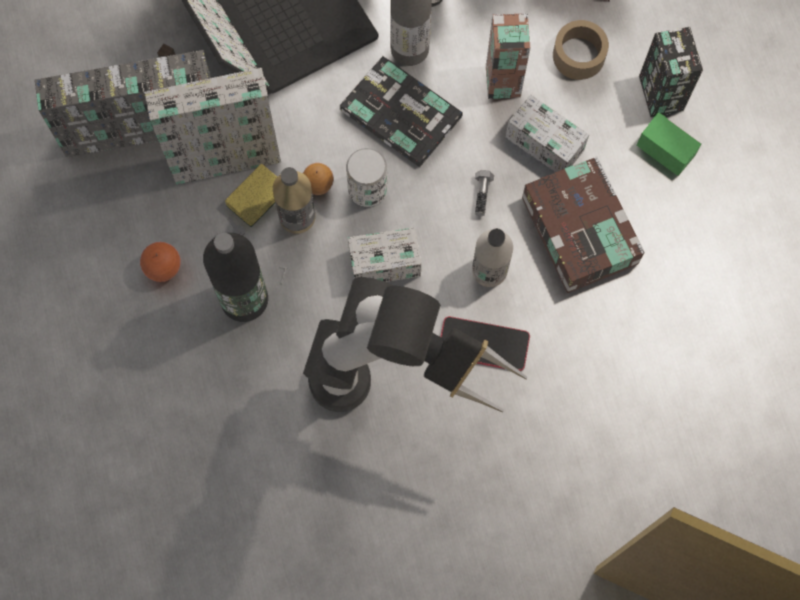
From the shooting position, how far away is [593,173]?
2.474 meters

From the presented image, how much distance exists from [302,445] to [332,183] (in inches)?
19.19

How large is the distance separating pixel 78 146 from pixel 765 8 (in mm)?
1348

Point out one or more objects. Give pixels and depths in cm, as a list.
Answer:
- block (668,144): 250.3 cm
- box (214,126): 234.3 cm

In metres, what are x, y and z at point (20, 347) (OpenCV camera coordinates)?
(-0.684, 0.086, 2.445)

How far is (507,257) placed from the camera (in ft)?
7.741

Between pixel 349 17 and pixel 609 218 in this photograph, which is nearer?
pixel 609 218

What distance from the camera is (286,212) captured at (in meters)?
2.411

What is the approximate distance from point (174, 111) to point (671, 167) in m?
0.926

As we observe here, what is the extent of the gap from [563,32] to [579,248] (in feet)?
1.453

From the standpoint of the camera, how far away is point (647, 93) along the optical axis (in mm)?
2568

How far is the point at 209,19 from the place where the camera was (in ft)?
8.130

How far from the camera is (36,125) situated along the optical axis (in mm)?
2574

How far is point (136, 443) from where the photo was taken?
239.4 centimetres

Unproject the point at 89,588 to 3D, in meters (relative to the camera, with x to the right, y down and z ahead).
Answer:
(-0.531, 0.493, 2.320)

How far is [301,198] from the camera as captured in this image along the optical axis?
2372 millimetres

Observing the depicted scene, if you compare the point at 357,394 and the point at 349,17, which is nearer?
the point at 357,394
